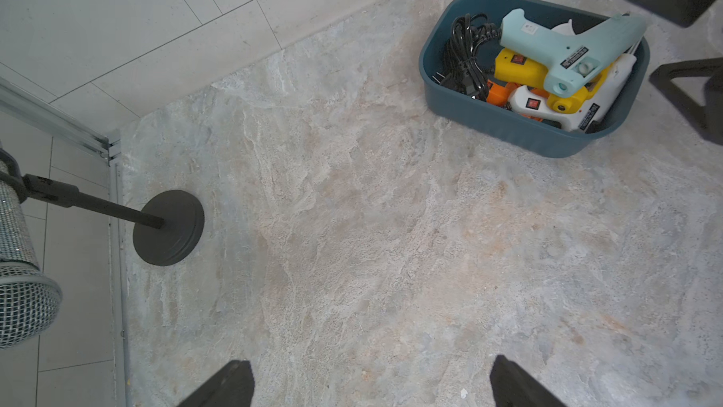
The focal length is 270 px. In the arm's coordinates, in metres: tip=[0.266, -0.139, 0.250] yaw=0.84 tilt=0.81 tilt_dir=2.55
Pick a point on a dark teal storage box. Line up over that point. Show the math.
Dark teal storage box: pixel (539, 137)
Spot straight below the gripper: (402, 332)
Offset right in the image ≈ 0.176 m
Offset up in the image ≈ 0.208 m
Image right, in the arm's axes = (cos(yaw), sin(yaw)) = (cos(0.84), sin(0.84)) = (0.667, 0.745)
Image up, in the arm's axes = (-sin(yaw), cos(yaw)) = (-0.745, 0.667)
Move = offset right · image right + offset up · image up = 0.176 · (0.667, 0.745) + 0.208 · (-0.745, 0.667) = (-0.038, 0.270) m
New position = tip + move = (0.266, -0.139) + (-0.038, 0.270) = (0.228, 0.131) m
Distance to move = √((-0.038)² + 0.270²) = 0.273 m
Already lined up (within 0.02 m)? 0.273 ≥ 0.02, so no
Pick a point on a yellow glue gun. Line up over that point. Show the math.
Yellow glue gun: pixel (517, 68)
Spot straight below the gripper: (402, 332)
Offset right in the image ≈ 0.159 m
Offset up in the image ≈ 0.292 m
Image right, in the arm's axes = (cos(yaw), sin(yaw)) = (cos(0.84), sin(0.84)) = (0.667, 0.745)
Image up, in the arm's axes = (-sin(yaw), cos(yaw)) = (-0.745, 0.667)
Move = offset right · image right + offset up · image up = 0.159 · (0.667, 0.745) + 0.292 · (-0.745, 0.667) = (-0.111, 0.313) m
New position = tip + move = (0.266, -0.139) + (-0.111, 0.313) = (0.155, 0.174) m
Distance to move = √((-0.111)² + 0.313²) = 0.332 m
Already lined up (within 0.02 m)? 0.332 ≥ 0.02, so no
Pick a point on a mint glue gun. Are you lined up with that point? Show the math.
Mint glue gun: pixel (573, 57)
Spot straight below the gripper: (402, 332)
Offset right in the image ≈ 0.205 m
Offset up in the image ≈ 0.271 m
Image right, in the arm's axes = (cos(yaw), sin(yaw)) = (cos(0.84), sin(0.84)) = (0.667, 0.745)
Image up, in the arm's axes = (-sin(yaw), cos(yaw)) = (-0.745, 0.667)
Move = offset right · image right + offset up · image up = 0.205 · (0.667, 0.745) + 0.271 · (-0.745, 0.667) = (-0.065, 0.333) m
New position = tip + move = (0.266, -0.139) + (-0.065, 0.333) = (0.201, 0.194) m
Distance to move = √((-0.065)² + 0.333²) = 0.339 m
Lined up (within 0.02 m)? 0.339 ≥ 0.02, so no
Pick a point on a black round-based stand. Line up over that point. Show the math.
Black round-based stand: pixel (163, 245)
Spot straight below the gripper: (402, 332)
Offset right in the image ≈ -0.339 m
Offset up in the image ≈ 0.108 m
Image right, in the arm's axes = (cos(yaw), sin(yaw)) = (cos(0.84), sin(0.84)) = (0.667, 0.745)
Image up, in the arm's axes = (-sin(yaw), cos(yaw)) = (-0.745, 0.667)
Move = offset right · image right + offset up · image up = -0.339 · (0.667, 0.745) + 0.108 · (-0.745, 0.667) = (-0.307, -0.181) m
New position = tip + move = (0.266, -0.139) + (-0.307, -0.181) = (-0.041, -0.320) m
Distance to move = √((-0.307)² + (-0.181)²) = 0.356 m
Already lined up (within 0.02 m)? 0.356 ≥ 0.02, so no
